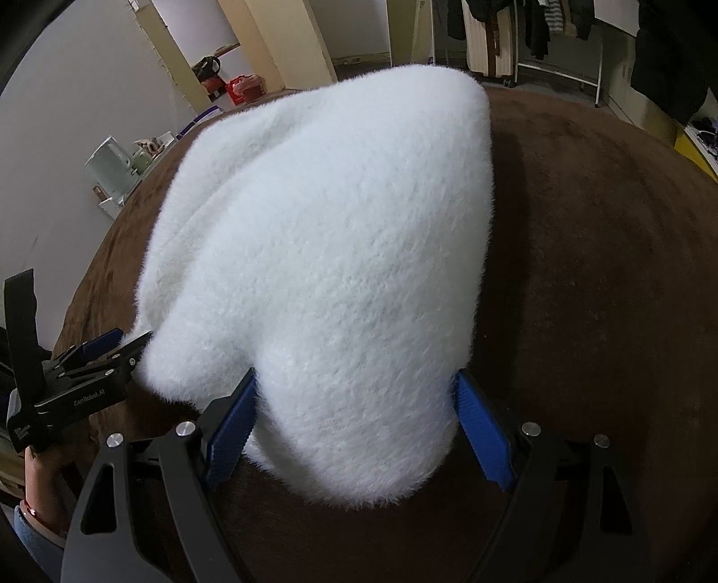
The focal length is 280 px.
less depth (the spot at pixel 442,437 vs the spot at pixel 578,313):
spot at pixel 442,437
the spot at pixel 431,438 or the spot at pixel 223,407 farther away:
spot at pixel 431,438
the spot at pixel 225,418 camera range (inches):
3
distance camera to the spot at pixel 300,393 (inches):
4
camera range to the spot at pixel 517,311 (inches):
6
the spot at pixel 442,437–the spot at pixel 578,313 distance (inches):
5
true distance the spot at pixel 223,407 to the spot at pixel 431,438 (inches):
3
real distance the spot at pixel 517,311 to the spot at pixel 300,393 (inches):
5
